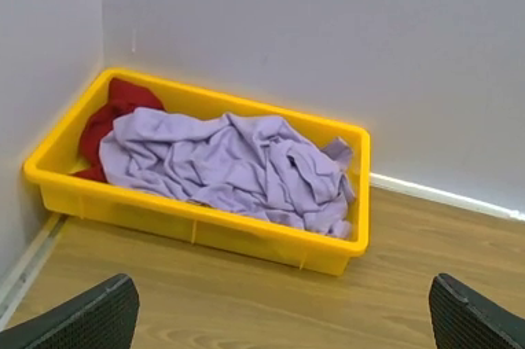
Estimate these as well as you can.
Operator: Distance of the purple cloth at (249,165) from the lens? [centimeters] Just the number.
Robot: 65.3
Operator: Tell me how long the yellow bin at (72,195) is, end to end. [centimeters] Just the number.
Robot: 37.4
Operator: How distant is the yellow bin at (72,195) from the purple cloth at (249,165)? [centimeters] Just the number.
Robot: 20.3
